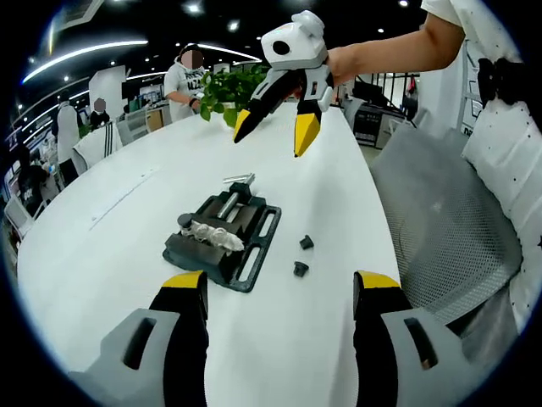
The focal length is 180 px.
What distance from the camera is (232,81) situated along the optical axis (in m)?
0.612

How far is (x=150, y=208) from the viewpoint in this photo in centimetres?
30.7

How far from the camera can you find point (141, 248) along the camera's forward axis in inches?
8.69

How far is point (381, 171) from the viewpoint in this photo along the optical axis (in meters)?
0.374

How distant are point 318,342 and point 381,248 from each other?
0.556ft

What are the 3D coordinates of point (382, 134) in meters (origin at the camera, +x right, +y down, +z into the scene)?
(1.649, -1.002, 2.366)

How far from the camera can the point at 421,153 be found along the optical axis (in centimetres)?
26.2

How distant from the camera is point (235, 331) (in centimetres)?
14.4

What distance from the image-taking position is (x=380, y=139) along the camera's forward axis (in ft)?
7.952

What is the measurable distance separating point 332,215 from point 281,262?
0.422 ft

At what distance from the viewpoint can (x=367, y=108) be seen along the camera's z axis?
2.280 metres

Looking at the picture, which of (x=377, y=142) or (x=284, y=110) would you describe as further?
(x=377, y=142)

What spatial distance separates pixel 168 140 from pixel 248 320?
85.7 cm

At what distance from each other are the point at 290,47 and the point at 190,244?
0.880 feet

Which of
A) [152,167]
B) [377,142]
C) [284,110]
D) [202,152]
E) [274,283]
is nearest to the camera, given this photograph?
[274,283]

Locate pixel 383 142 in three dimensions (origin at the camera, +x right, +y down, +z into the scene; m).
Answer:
(1.685, -0.893, 2.422)

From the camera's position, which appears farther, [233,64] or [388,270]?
[233,64]
